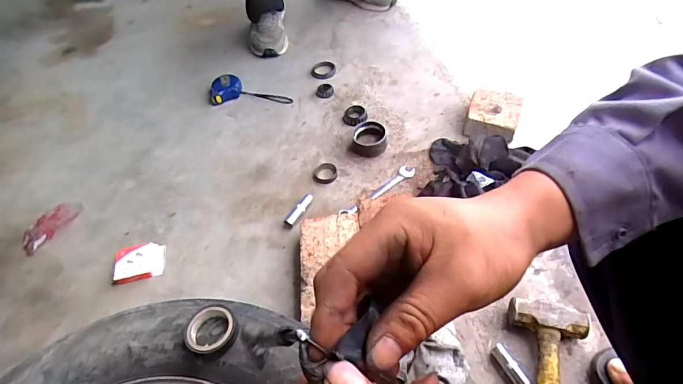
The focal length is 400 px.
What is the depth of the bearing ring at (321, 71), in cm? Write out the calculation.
Edges: (311, 70), (336, 70)
Actual size ~ 6.9 cm
Size in the image = 336 - 311 = 25 px
Distance from the camera = focal length * actual size / size in the image = 400 * 6.9 / 25 = 110.4 cm
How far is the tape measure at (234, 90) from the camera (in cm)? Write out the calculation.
Edges: (209, 101), (292, 99)
Actual size ~ 21.6 cm
Size in the image = sqrt((292 - 209)**2 + (101 - 99)**2) = 83 px
Distance from the camera = focal length * actual size / size in the image = 400 * 21.6 / 83 = 104.1 cm
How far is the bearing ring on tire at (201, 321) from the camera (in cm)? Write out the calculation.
Edges: (186, 329), (235, 329)
Actual size ~ 5.7 cm
Size in the image = 235 - 186 = 49 px
Distance from the camera = focal length * actual size / size in the image = 400 * 5.7 / 49 = 46.5 cm
